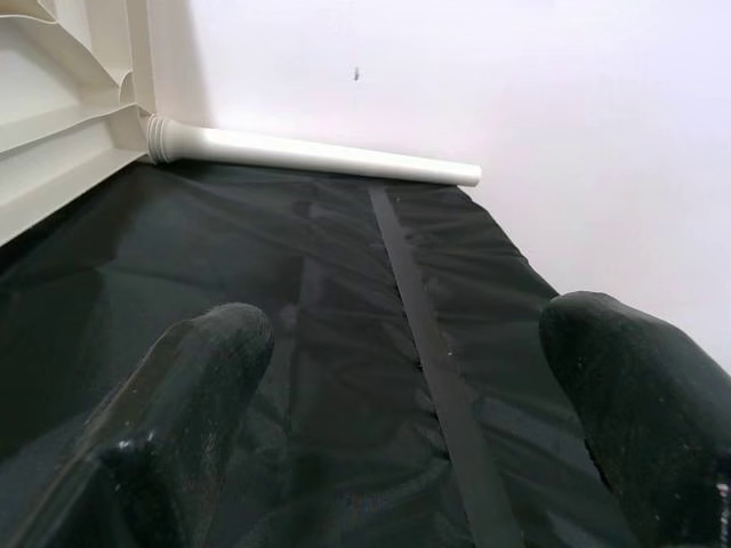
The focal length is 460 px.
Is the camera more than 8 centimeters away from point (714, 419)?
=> no
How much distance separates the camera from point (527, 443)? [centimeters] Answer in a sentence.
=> The camera is separated from point (527, 443) by 18.8 centimeters.
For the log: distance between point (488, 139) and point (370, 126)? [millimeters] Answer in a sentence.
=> The vector from point (488, 139) to point (370, 126) has a length of 144 millimeters.
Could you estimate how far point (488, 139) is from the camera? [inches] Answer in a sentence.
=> The camera sees point (488, 139) at a depth of 21.9 inches.
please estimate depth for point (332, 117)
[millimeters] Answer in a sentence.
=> From the viewpoint of this photo, point (332, 117) is 538 millimeters away.
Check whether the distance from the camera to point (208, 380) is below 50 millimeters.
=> no
